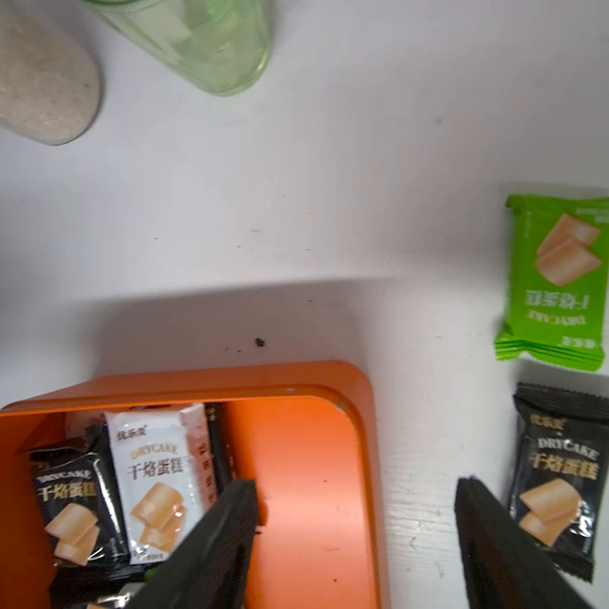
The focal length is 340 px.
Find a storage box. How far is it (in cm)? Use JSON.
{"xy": [302, 409], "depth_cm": 19.4}
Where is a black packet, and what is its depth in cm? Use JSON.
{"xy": [72, 470], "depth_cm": 17.5}
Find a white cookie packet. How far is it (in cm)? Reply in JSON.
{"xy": [160, 455], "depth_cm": 17.0}
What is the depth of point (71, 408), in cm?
15.0
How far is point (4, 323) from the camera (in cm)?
21.4
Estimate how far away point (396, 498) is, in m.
0.191
